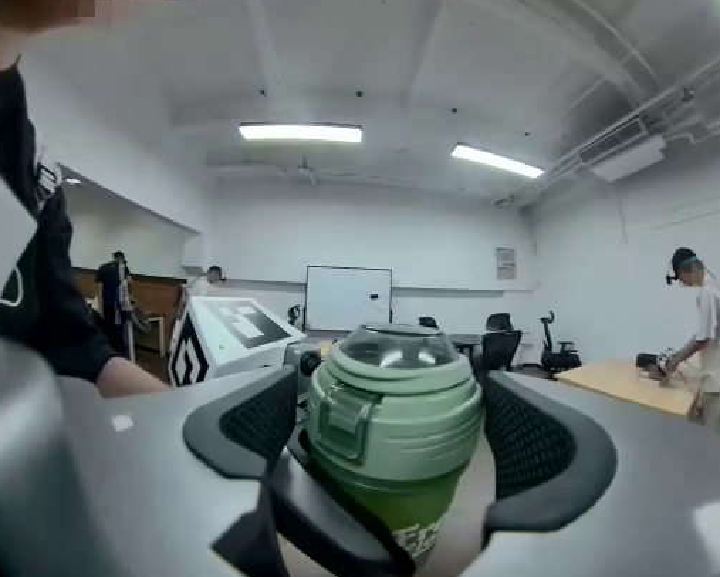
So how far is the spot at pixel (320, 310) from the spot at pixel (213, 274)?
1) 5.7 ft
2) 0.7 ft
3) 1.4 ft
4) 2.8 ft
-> 1
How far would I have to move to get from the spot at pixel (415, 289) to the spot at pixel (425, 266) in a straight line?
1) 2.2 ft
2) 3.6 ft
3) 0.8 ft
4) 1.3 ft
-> 4
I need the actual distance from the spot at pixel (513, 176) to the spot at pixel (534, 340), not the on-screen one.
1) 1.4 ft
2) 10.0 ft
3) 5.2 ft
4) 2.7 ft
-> 2
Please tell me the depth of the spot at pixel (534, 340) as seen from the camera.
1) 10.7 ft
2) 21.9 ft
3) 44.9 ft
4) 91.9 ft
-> 1
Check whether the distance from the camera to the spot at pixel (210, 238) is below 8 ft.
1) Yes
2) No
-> 2
